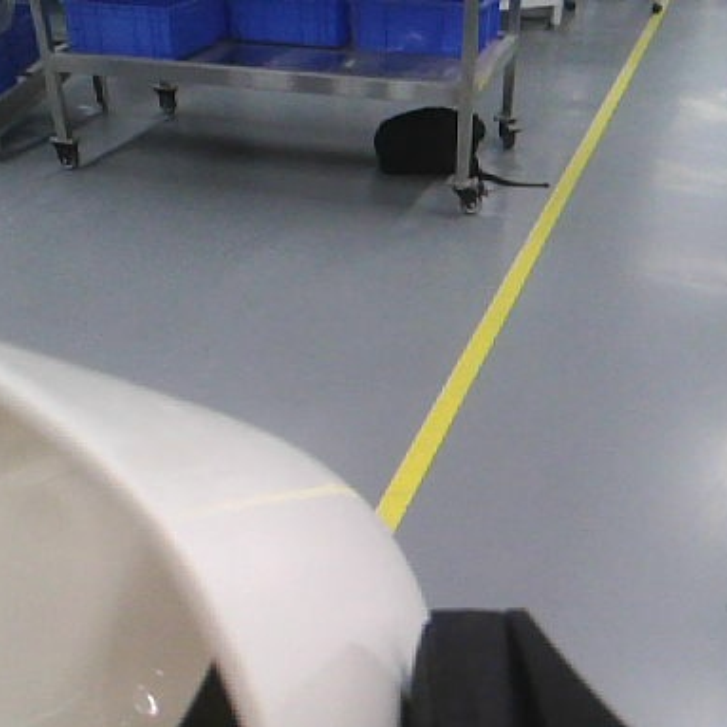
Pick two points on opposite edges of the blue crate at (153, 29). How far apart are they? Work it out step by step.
Physical size ~ 50.2 cm
Edges: (67, 29), (226, 29)
Apparent size = 226 - 67 = 159 px
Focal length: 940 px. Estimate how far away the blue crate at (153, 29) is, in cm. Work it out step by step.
Depth = focal length * physical size / apparent size = 940 * 50.2 / 159 = 296.8 cm
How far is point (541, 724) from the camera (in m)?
0.09
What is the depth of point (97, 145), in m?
3.38
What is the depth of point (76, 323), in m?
2.27
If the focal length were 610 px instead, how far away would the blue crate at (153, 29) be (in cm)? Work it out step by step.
Depth = focal length * physical size / apparent size = 610 * 50.2 / 159 = 192.6 cm
